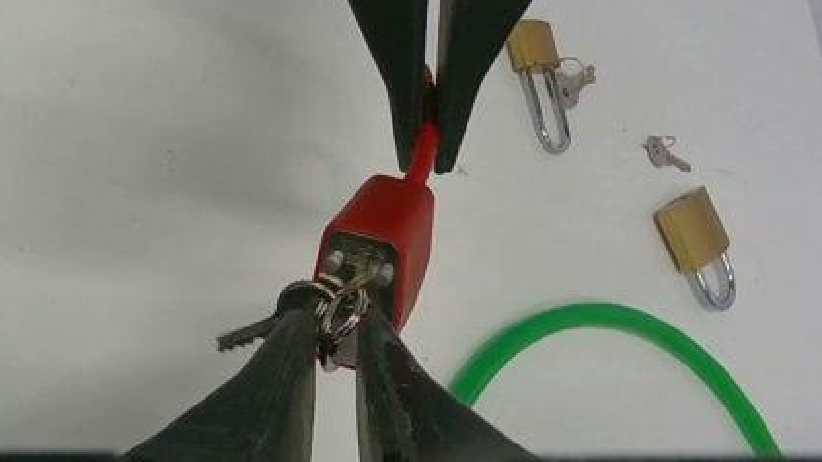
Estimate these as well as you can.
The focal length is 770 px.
how far away is the small key at (657, 145) from the lock at (688, 223)
Roughly is fine.
Looks like 54 mm.
Before I go further, how long is the lock at (688, 223)? Roughly is fine.
Around 74 mm long.
From the camera, how far is the lock at (688, 223)? Roughly is fine.
The lock at (688, 223) sits about 443 mm away.
